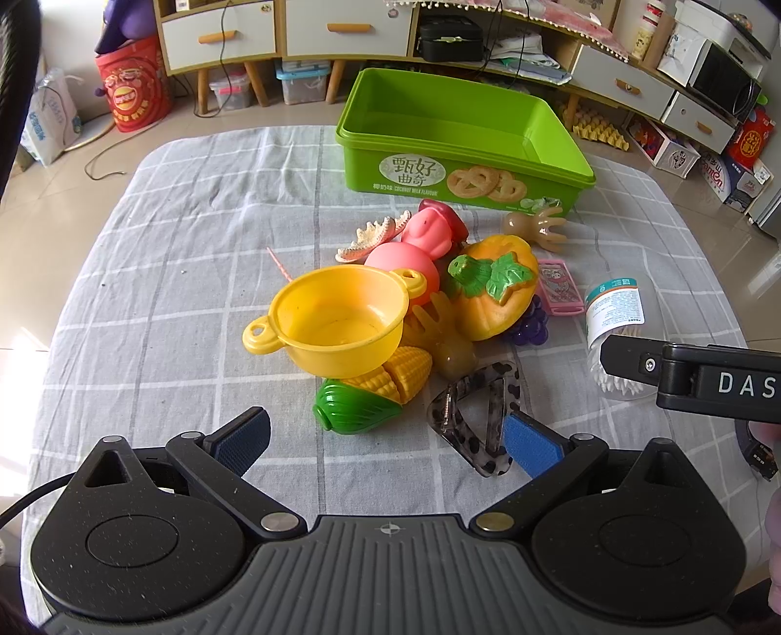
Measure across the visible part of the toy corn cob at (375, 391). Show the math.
Physical size ≈ 7.7 cm
Opposite edges: (316, 418), (431, 367)
Size in the image = √((431 - 316)² + (418 - 367)²) = 126 px
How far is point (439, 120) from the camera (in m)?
0.423
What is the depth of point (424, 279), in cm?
21.4
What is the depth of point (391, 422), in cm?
22.4
